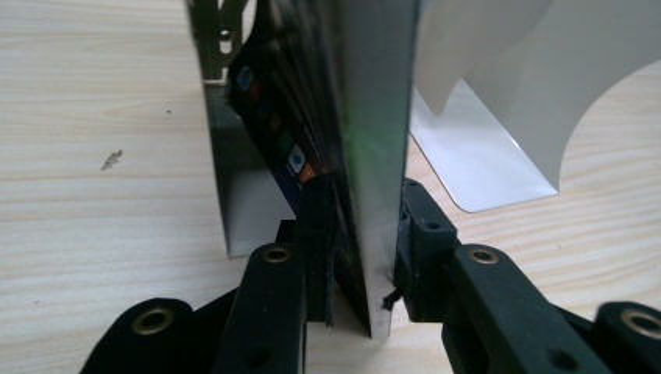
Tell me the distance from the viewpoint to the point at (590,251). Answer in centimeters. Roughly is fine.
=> The camera is 21 cm from the point at (590,251).
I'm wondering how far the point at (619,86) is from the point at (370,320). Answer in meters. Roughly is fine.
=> My estimate is 0.42 m.
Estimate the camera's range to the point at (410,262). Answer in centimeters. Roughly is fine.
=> The camera is 8 cm from the point at (410,262).
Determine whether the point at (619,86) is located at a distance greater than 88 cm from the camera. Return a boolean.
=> False
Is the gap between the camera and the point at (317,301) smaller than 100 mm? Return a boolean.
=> True
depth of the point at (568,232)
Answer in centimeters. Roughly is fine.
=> It's roughly 22 cm from the lens.
